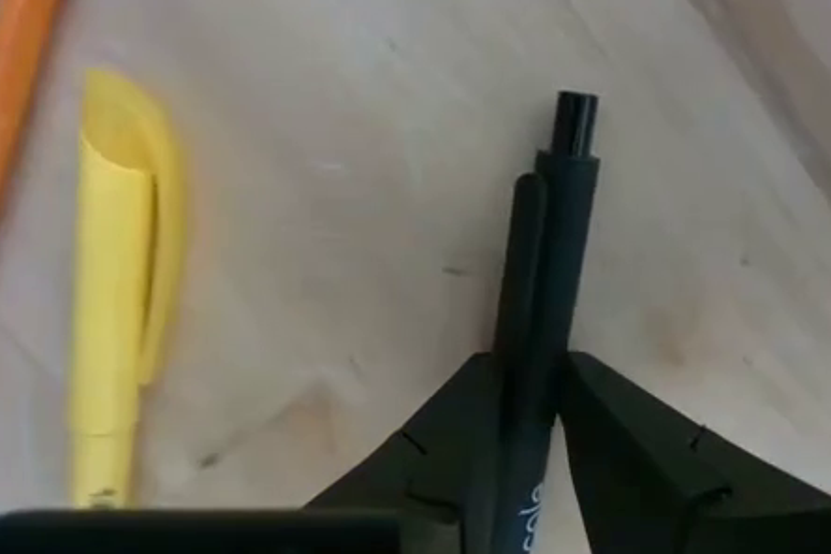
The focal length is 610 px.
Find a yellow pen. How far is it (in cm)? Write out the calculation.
Location: (130, 174)
Opposite edges: (74, 288), (175, 292)
Size in the image = √((175 - 74)² + (292 - 288)²) = 101 px
Physical size ≈ 1.5 cm
Distance = focal length · physical size / size in the image = 610 · 1.5 / 101 = 9.1 cm
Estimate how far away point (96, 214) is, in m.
0.09
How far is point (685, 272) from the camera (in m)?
0.09
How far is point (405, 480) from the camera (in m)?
0.06
